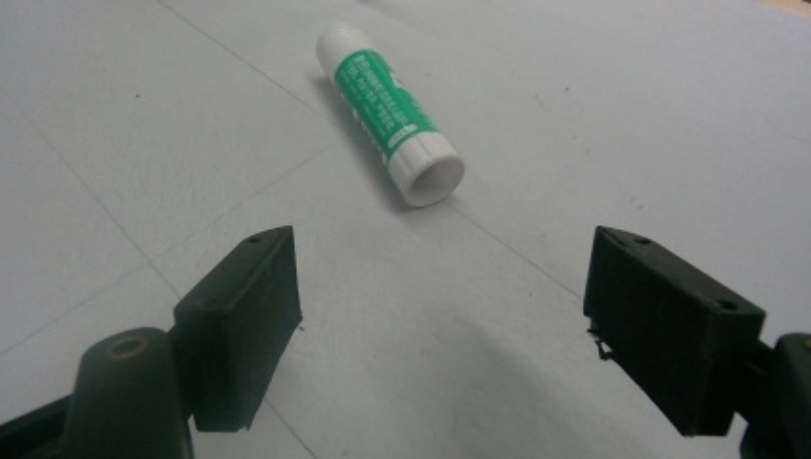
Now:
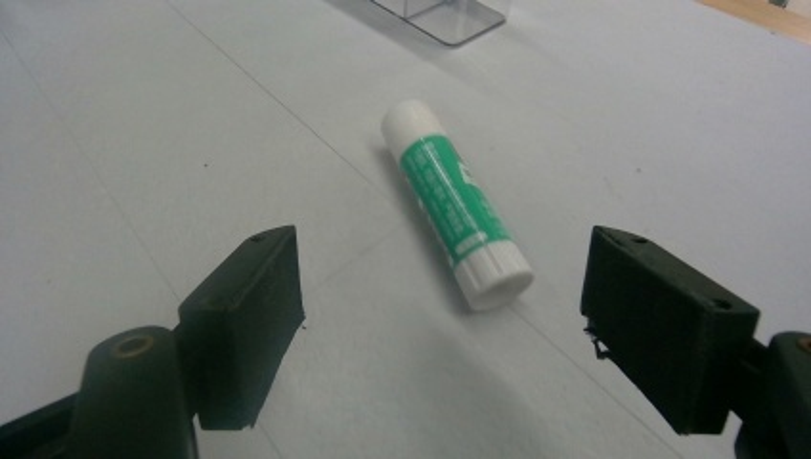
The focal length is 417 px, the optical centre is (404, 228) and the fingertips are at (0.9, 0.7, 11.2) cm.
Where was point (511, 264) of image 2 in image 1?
[439, 149]
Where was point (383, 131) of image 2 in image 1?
[318, 55]
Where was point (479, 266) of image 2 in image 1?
[409, 154]
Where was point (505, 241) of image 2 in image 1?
[434, 133]
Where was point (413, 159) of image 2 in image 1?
[346, 72]
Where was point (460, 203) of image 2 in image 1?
[390, 102]
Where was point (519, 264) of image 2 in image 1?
[446, 149]
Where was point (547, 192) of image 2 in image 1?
[481, 108]
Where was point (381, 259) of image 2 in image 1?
[319, 169]
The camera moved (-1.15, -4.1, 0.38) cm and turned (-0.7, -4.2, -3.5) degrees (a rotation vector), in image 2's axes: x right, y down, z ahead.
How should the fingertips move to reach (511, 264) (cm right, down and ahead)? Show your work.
In image 1: (439, 149)
Lens distortion: small
Corrected for the turn = (439, 149) rotated by (0.7, 4.2, 3.5) degrees = (475, 146)
Parallax in y = 146 - 264 = -118 px
Pixels from centre = 146 - 228 = -82 px
Depth = (focal length * move down - pixels from centre * move ahead) / parallax = (417 * (-4.1) - (-82) * 0.38) / (-118) = (-1709.7 - (-31.16)) / (-118) = -1678.54 / (-118) = 14.2 cm
Right of the camera = (x - centre x) * depth / focal length = (511 - 404) * 14.2 / 417 = 3.6 cm
Down from the camera = (y - centre y) * depth / focal length = (264 - 228) * 14.2 / 417 = 1.2 cm
From the fingertips = (right, down, depth) - fingertips = (3.6, 1.2, 14.2) - (0.9, 0.7, 11.2) = (2.7, 0.5, 3.0) cm
Between the fingers? no
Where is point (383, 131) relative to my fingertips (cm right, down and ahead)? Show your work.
In image 1: (318, 55)
Lens distortion: small
Corrected for the turn = (318, 55) rotated by (0.7, 4.2, 3.5) degrees = (360, 47)
Parallax in y = 47 - 131 = -84 px
Pixels from centre = 47 - 228 = -181 px
Depth = (focal length * move down - pixels from centre * move ahead) / parallax = (417 * (-4.1) - (-181) * 0.38) / (-84) = (-1709.7 - (-68.78)) / (-84) = -1640.92 / (-84) = 19.5 cm
Right of the camera = (x - centre x) * depth / focal length = (383 - 404) * 19.5 / 417 = -1.0 cm
Down from the camera = (y - centre y) * depth / focal length = (131 - 228) * 19.5 / 417 = -4.5 cm
From the fingertips = (right, down, depth) - fingertips = (-1.0, -4.5, 19.5) - (0.9, 0.7, 11.2) = (-1.9, -5.2, 8.3) cm
Between the fingers? no
